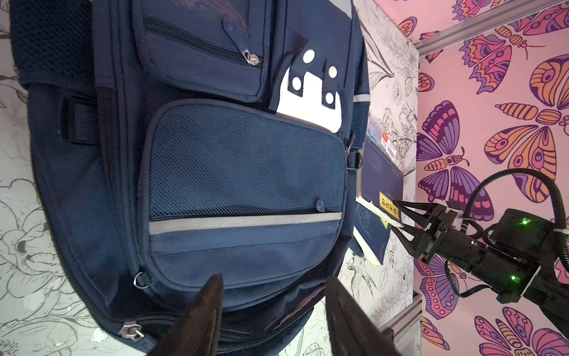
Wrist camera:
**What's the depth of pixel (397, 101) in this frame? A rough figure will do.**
Close to 525 millimeters.

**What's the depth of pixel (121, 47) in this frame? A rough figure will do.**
The camera is 145 millimeters from pixel (121, 47).

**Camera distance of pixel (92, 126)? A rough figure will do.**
Roughly 143 millimeters.

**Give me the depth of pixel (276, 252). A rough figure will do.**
210 millimeters from the camera.

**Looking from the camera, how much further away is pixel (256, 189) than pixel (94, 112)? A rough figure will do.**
Something like 54 millimeters.

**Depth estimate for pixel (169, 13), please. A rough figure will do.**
Pixel (169, 13) sits about 159 millimeters away.

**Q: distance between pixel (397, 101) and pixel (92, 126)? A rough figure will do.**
Somewhere around 614 millimeters.

